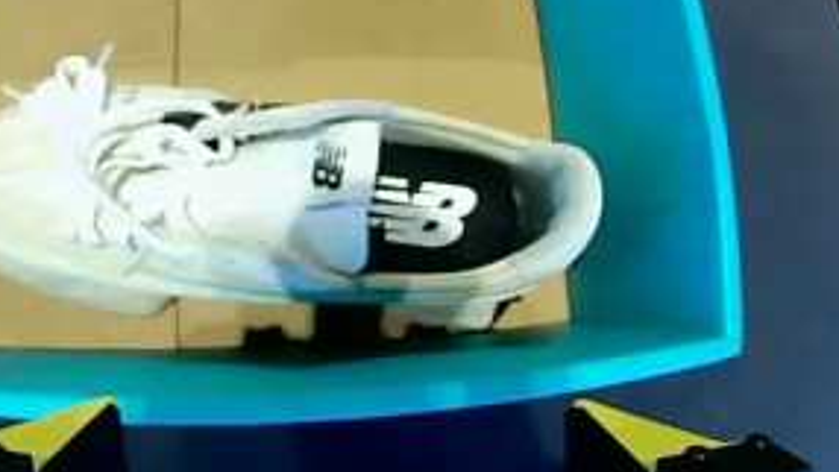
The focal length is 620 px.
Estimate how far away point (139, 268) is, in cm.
22.9
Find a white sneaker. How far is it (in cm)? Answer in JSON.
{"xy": [133, 200], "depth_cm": 22.5}
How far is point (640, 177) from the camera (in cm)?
25.3
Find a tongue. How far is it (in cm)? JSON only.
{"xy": [288, 192], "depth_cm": 21.1}
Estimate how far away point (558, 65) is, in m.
0.328
